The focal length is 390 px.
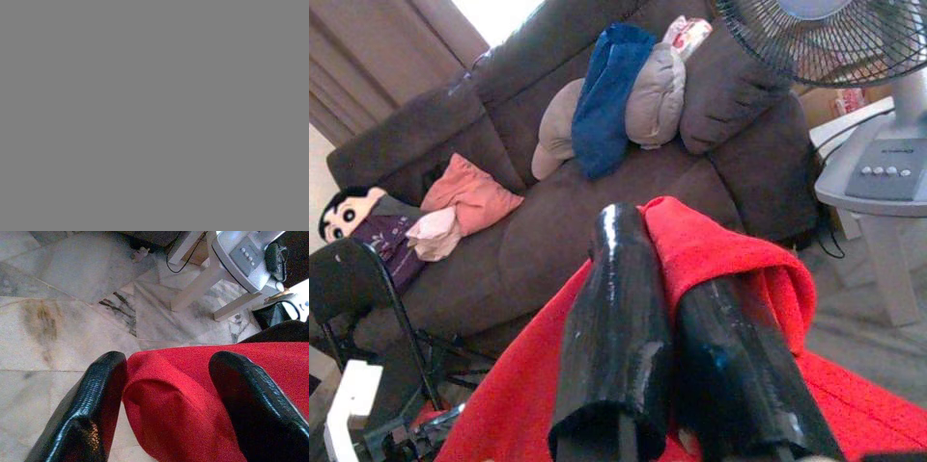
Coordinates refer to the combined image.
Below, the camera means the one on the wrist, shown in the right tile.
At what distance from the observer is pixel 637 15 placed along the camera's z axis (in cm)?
115.9

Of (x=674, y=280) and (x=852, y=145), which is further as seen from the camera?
(x=852, y=145)

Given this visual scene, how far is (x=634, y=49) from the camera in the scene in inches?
35.35

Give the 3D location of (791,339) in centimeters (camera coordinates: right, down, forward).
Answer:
(3.1, 2.1, 6.9)

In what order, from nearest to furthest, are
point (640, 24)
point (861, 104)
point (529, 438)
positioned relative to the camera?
point (529, 438) < point (861, 104) < point (640, 24)

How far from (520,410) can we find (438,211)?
1363mm

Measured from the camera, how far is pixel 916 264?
804mm

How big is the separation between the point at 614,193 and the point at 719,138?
0.282 meters

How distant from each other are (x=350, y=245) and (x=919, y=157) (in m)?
1.229

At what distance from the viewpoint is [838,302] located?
0.848m

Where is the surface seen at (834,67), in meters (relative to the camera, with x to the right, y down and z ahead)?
(0.283, -0.203, 0.500)

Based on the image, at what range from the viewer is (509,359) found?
0.093m

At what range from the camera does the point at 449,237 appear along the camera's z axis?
127.9 centimetres

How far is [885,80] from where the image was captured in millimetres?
483

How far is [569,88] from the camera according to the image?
116.8cm

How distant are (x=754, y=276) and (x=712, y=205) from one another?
2.792 feet

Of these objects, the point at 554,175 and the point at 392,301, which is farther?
the point at 554,175
